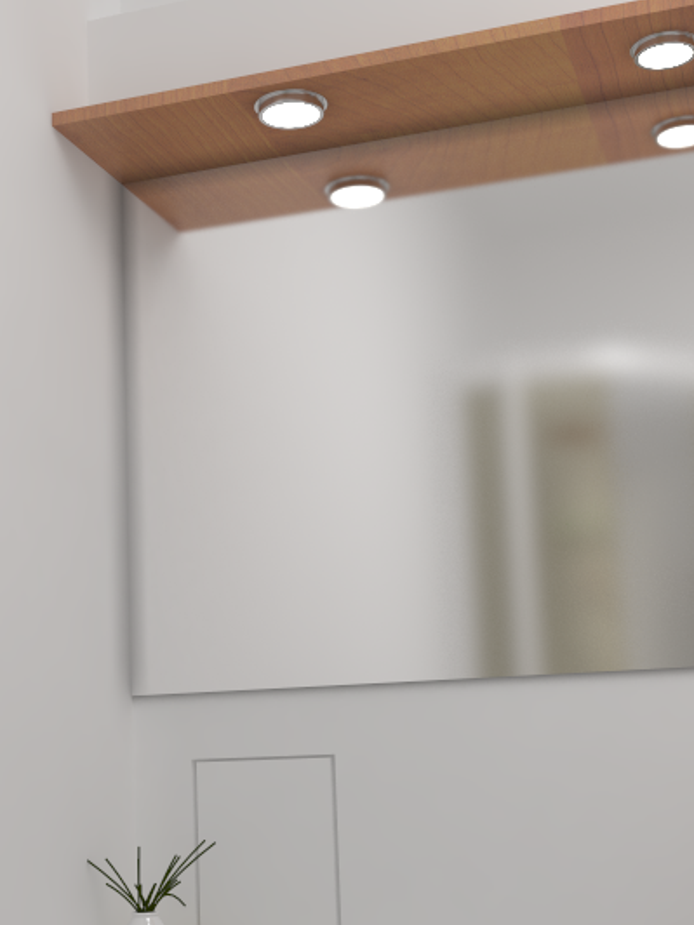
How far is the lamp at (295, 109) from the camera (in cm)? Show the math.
Edge pixels: (255, 110), (326, 105)
Real size: about 11.0 cm
Size in pixels = sqrt((326 - 255)^2 + (110 - 105)^2) = 71 px
Focal length: about 1540 px
Distance = focal length * real size / size in pixels = 1540 * 11.0 / 71 = 238.6 cm
